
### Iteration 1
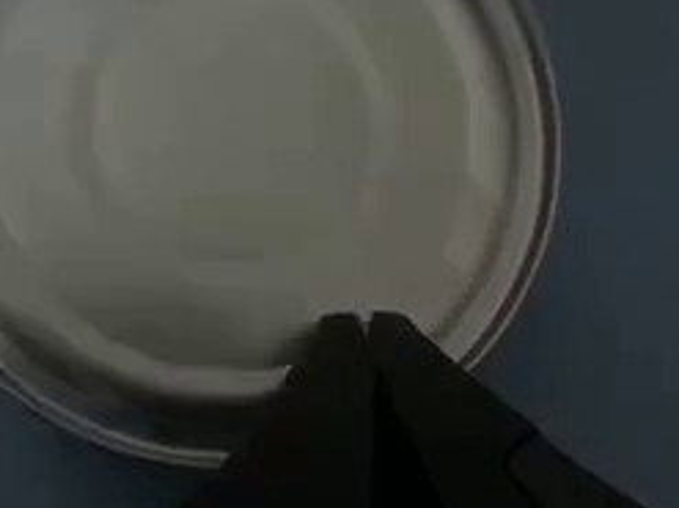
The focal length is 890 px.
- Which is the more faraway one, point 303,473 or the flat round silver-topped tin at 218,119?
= flat round silver-topped tin at 218,119
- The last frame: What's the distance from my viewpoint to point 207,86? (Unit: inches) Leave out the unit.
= 5.1

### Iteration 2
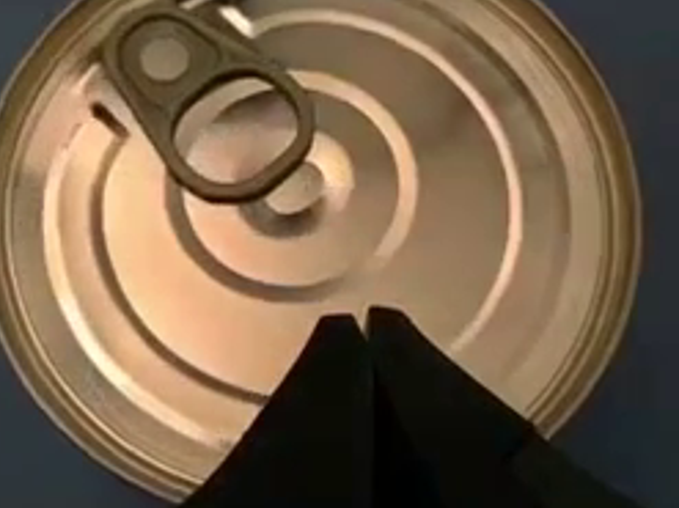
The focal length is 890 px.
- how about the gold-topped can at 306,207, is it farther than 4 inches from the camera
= Yes
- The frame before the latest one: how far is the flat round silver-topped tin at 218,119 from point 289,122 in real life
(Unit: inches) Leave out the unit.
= 0.4

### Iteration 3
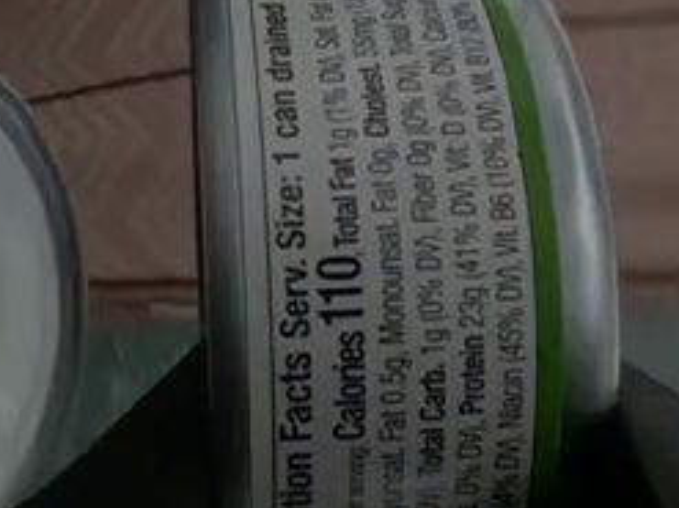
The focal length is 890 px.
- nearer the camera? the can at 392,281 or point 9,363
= can at 392,281

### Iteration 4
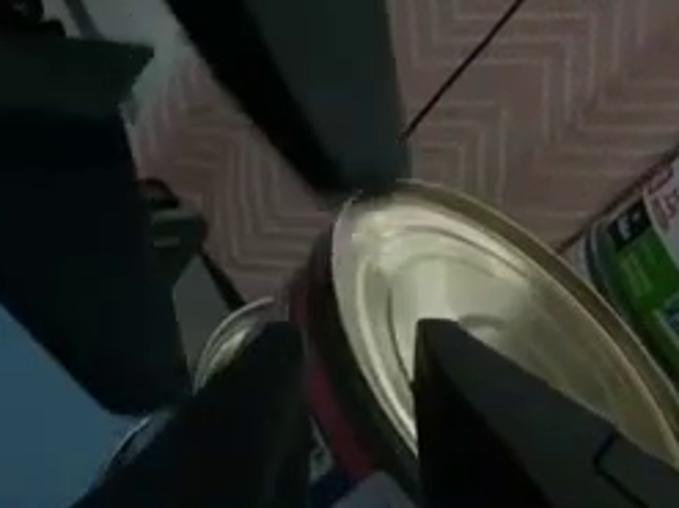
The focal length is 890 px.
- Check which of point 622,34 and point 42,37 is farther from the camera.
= point 622,34
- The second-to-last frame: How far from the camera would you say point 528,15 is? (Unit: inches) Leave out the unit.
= 3.4
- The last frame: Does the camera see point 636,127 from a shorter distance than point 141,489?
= No
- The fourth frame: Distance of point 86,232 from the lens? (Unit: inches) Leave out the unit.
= 5.0
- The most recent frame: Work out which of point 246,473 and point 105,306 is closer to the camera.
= point 246,473
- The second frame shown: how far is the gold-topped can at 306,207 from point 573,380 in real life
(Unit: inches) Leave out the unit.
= 1.9
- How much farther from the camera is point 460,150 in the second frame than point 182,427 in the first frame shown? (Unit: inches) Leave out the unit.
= 0.8
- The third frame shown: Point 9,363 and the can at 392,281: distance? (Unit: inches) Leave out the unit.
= 4.5
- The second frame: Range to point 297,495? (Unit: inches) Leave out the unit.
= 2.5
